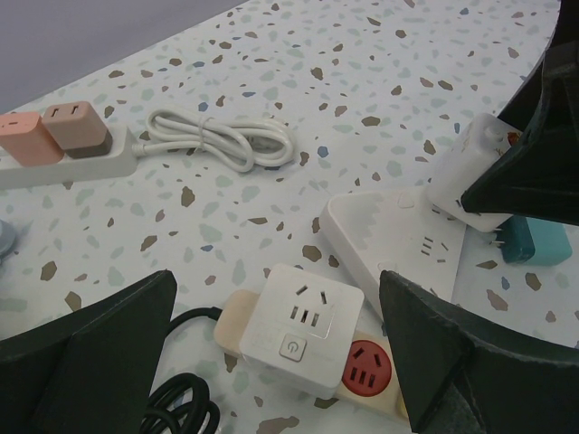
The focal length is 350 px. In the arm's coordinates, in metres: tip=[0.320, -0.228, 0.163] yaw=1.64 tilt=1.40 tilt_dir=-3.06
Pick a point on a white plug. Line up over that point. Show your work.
White plug: at (298, 334)
Going straight down, the gripper lands at: (286, 320)
Gap right in the picture ≈ 0.006 m
Gap up in the picture ≈ -0.007 m
Picture right, in the arm's axes = (cos(yaw), sin(yaw)) = (cos(1.64), sin(1.64)) = (-0.069, 0.998)
Picture up, in the arm's axes = (-sin(yaw), cos(yaw)) = (-0.998, -0.069)
Move = gap right · picture right + gap up · picture up = 0.006 · (-0.069, 0.998) + (-0.007) · (-0.998, -0.069) = (0.007, 0.006) m
Target = tip + move = (0.320, -0.228) + (0.007, 0.006) = (0.327, -0.222) m
Distance to move = √(0.007² + 0.006²) = 0.009 m
Lined up before moving (within 0.02 m)? 0.009 < 0.02, so yes
